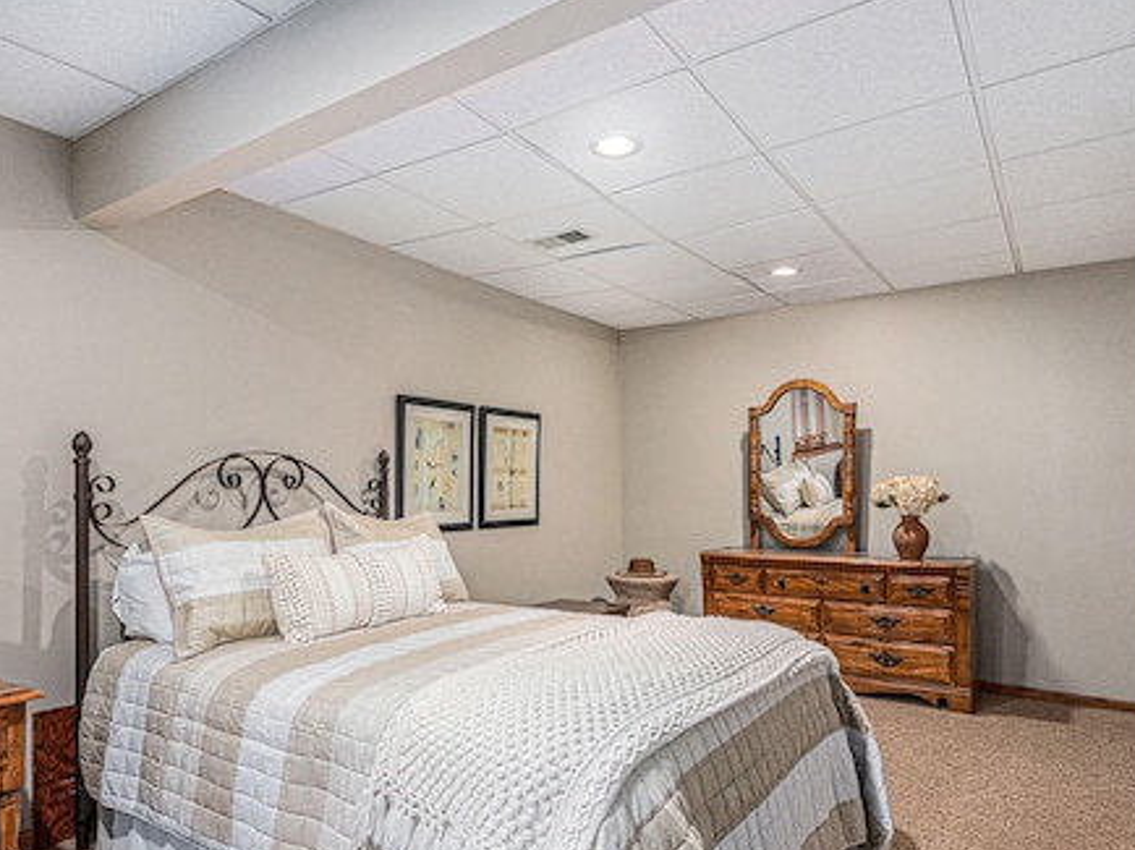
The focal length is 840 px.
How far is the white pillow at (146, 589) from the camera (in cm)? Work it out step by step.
Edge pixels: (133, 546), (151, 640)
Physical span ~ 32.7 cm
Apparent span = sqrt((151 - 133)**2 + (640 - 546)**2) = 96 px
Depth = focal length * physical span / apparent span = 840 * 32.7 / 96 = 286.1 cm
